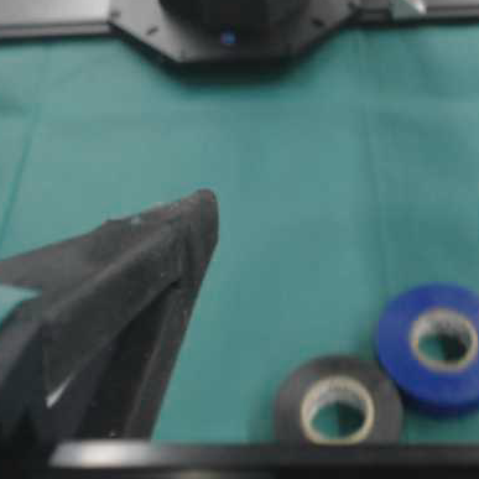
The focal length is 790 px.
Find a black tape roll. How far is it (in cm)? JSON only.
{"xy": [336, 379], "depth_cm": 41.7}
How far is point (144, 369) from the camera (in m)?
0.131
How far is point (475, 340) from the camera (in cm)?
43.7
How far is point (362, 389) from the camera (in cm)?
41.3
